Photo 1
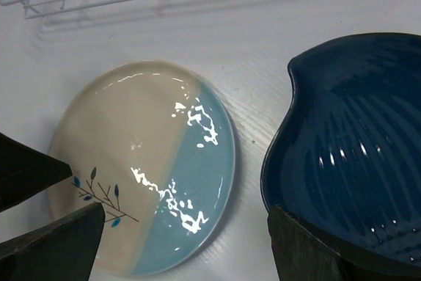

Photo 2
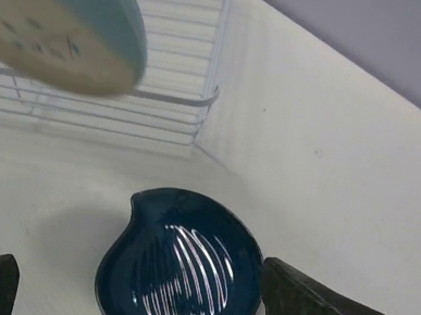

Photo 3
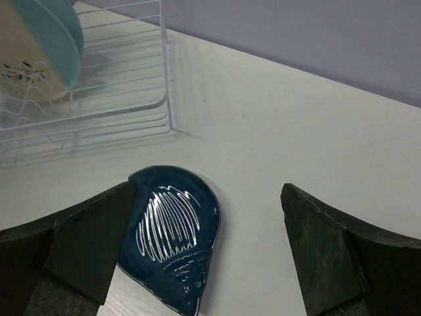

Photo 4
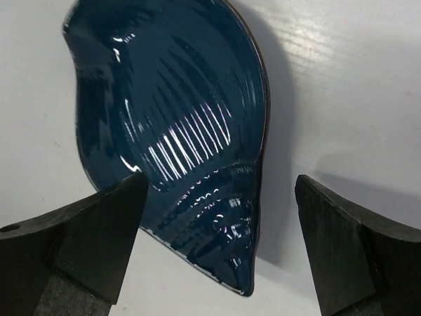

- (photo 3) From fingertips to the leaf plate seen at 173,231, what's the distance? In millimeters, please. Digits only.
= 229
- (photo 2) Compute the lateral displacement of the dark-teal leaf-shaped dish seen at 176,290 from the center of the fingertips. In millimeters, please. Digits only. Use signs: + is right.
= 27
